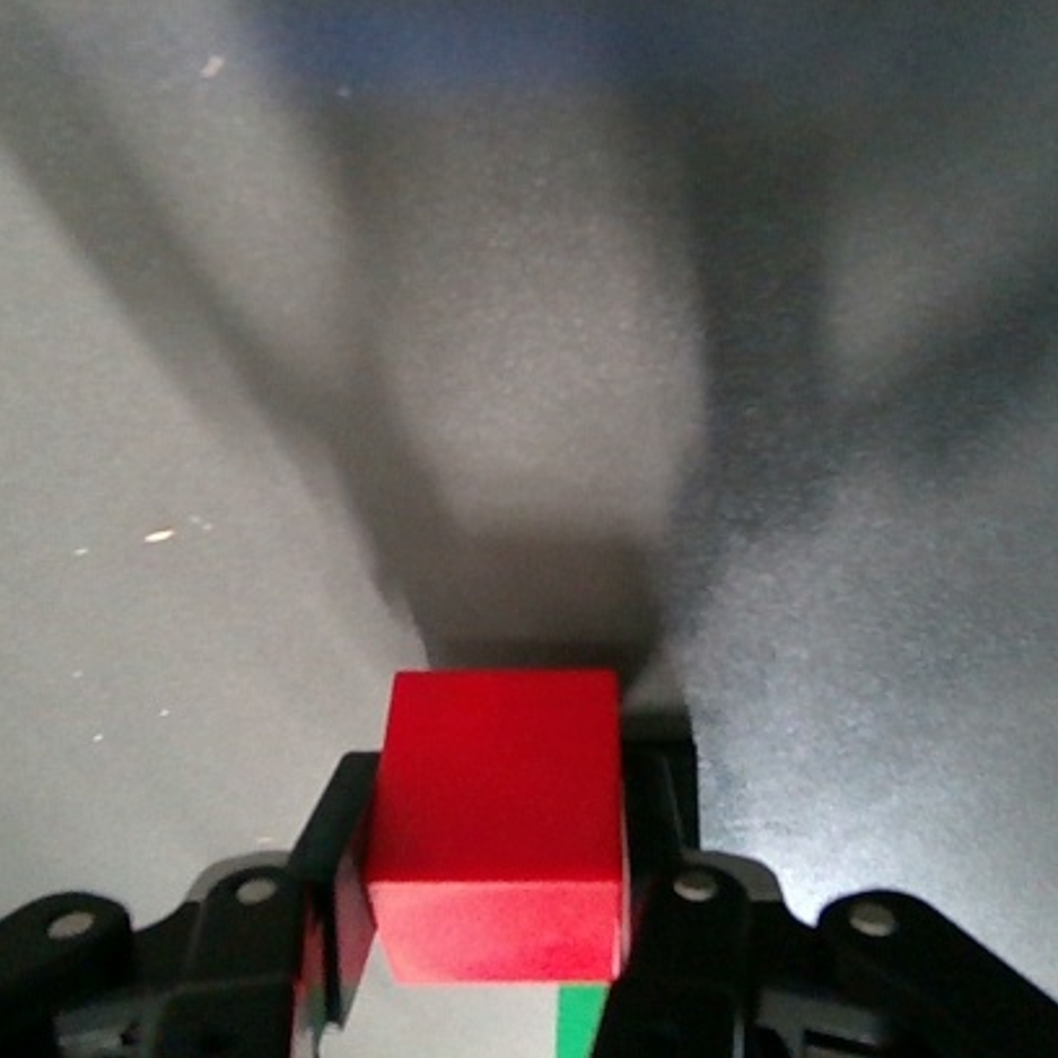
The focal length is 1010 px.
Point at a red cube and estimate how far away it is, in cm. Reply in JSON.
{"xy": [496, 857], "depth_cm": 13.8}
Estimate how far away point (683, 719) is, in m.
0.186
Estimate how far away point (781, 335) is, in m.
0.120
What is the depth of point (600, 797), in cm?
14.3
